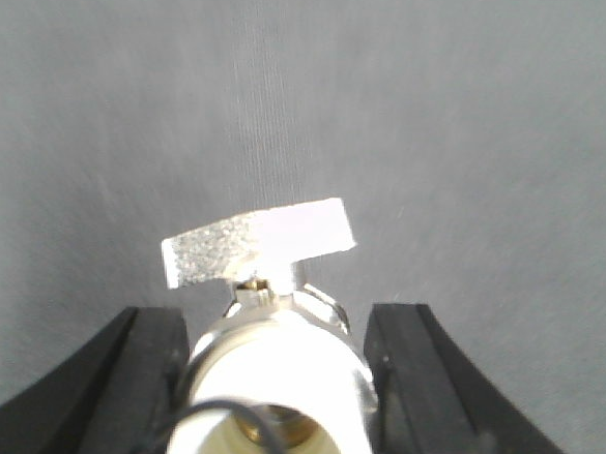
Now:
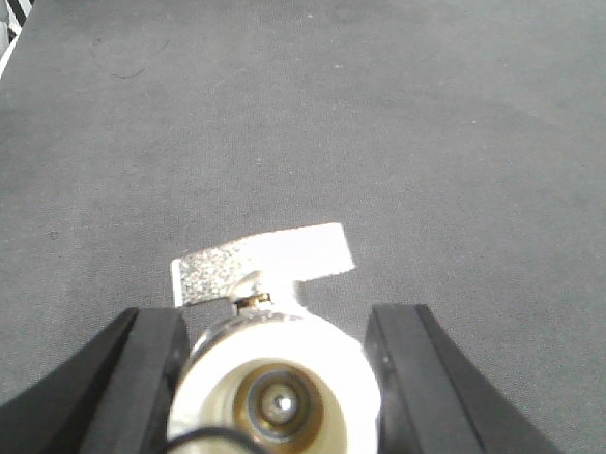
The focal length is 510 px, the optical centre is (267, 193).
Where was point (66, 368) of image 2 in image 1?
on the gripper
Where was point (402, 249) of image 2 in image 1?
[409, 67]
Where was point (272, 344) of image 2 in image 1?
moved
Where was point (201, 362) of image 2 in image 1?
moved
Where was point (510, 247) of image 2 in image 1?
[550, 62]
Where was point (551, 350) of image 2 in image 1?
[587, 196]
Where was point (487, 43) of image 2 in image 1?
out of view
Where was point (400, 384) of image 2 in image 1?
on the gripper
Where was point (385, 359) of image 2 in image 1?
on the gripper
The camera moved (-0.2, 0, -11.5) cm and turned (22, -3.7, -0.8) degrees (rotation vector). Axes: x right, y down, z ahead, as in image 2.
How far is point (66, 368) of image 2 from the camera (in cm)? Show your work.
Same point in image 1: it moves with the camera, so can't triangulate
Estimated depth ~ 8.9 cm
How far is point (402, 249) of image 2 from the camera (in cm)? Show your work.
Same point in image 1: (409, 67)
Lens distortion: small
Corrected for the turn = (409, 67) rotated by (-22, 3.7, 0.8) degrees = (443, 268)
Shift in x = 443 - 402 = 41 px
Pixels from centre = 443 - 267 = 176 px
Depth = (focal length * move right - pixels from centre * move ahead) / shift = (510 * (-0.2) - 176 * (-11.5)) / 41 = (-102 - (-2024)) / 41 = 1922 / 41 = 46.9 cm
